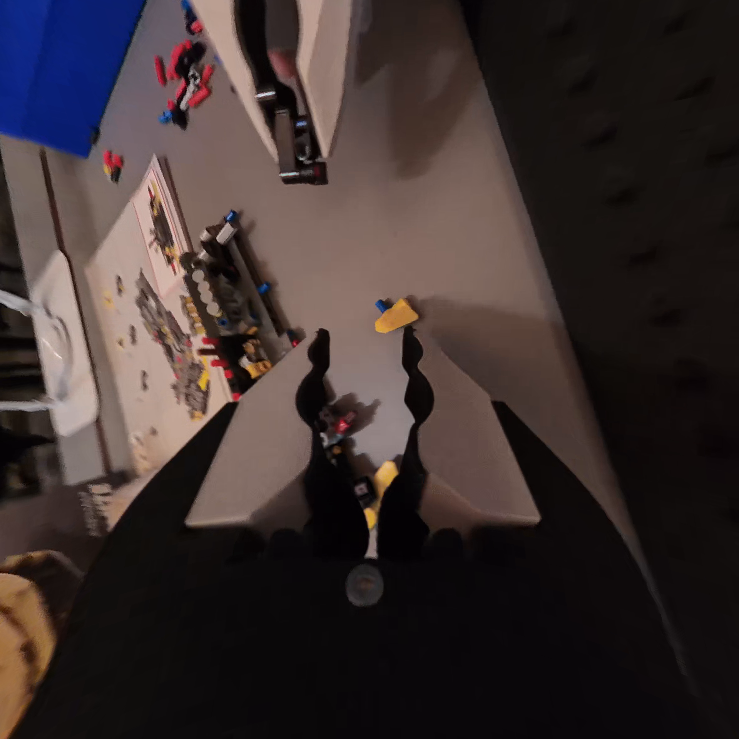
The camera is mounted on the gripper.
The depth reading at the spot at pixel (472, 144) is 145 millimetres.
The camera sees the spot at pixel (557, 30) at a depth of 110 millimetres.
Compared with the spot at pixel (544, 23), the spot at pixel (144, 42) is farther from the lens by 166 millimetres.
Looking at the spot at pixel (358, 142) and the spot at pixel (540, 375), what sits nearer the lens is the spot at pixel (540, 375).
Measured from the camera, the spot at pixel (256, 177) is 218 millimetres away.
